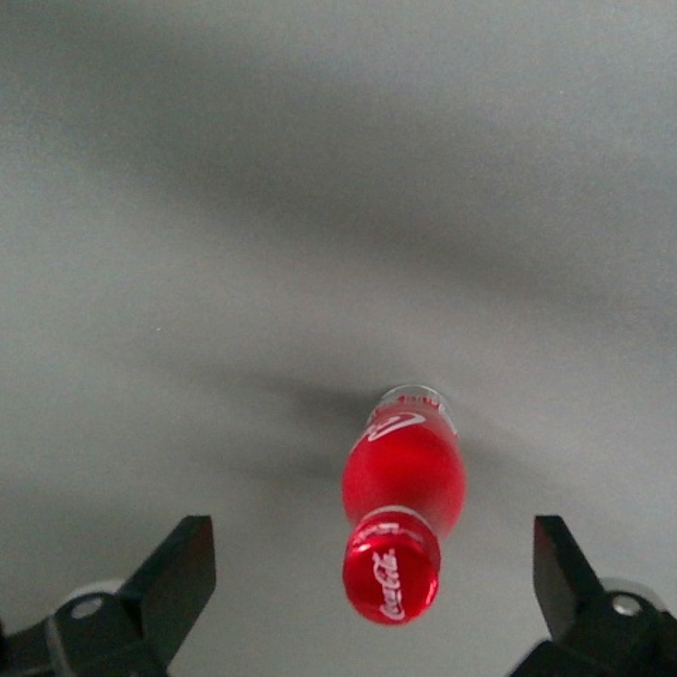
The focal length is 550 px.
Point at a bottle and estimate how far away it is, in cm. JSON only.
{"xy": [402, 480], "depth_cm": 18.5}
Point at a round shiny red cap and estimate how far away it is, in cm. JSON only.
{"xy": [389, 571], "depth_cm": 14.1}
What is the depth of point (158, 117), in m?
0.318
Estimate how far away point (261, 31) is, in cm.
31.3
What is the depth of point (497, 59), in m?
0.311
